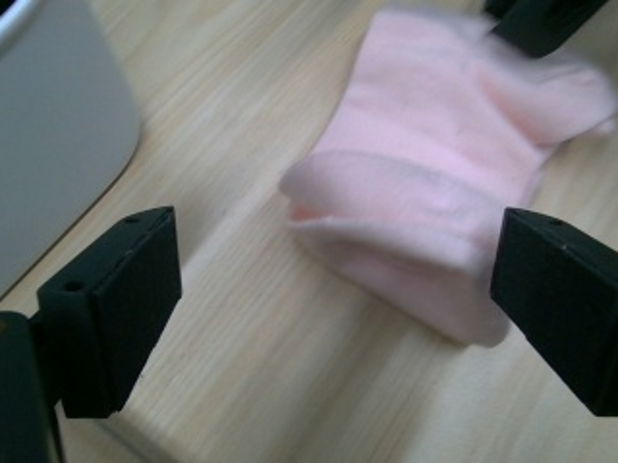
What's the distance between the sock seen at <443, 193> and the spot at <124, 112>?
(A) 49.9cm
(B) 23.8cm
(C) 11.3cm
C
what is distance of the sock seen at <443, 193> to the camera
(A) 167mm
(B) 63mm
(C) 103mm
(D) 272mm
C
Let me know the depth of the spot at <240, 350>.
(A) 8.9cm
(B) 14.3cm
B
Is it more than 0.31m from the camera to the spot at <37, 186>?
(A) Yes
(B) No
B
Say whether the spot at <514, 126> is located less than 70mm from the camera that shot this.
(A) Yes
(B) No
B
